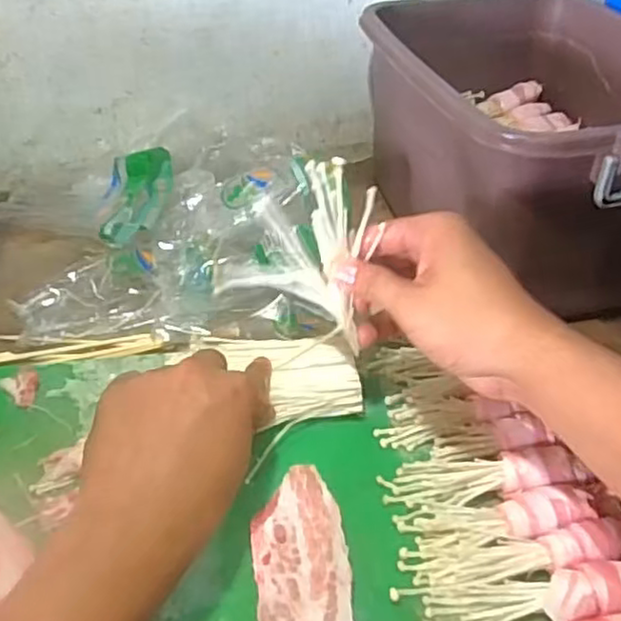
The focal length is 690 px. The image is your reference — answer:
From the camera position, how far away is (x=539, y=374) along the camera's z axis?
0.34 meters

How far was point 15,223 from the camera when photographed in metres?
0.69

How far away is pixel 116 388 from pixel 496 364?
204mm

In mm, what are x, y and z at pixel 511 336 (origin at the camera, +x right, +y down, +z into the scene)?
(103, 13, 352)

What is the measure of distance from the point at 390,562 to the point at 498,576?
5.9 cm

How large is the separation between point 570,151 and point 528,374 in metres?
0.17

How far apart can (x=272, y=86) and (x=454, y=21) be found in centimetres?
20.3

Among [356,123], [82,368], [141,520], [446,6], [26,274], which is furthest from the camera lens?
[356,123]

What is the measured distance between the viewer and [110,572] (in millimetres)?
298

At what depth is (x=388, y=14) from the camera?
2.280 ft

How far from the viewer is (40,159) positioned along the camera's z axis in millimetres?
722

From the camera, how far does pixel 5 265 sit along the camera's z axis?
0.64 metres

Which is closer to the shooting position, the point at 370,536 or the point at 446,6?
the point at 370,536

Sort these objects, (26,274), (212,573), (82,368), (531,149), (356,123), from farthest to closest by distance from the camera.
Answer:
1. (356,123)
2. (26,274)
3. (82,368)
4. (531,149)
5. (212,573)

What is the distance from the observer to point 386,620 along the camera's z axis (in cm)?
37.0

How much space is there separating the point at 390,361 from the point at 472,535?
0.15 metres

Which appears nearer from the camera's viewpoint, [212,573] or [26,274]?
[212,573]

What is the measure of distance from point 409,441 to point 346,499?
60mm

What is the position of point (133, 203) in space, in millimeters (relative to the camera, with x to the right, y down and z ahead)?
(-169, -103, 652)

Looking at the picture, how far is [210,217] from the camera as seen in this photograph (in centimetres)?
63.1

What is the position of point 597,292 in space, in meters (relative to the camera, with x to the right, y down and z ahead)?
(0.232, -0.015, 0.554)

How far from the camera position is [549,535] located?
38.6 cm

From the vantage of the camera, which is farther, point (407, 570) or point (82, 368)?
point (82, 368)
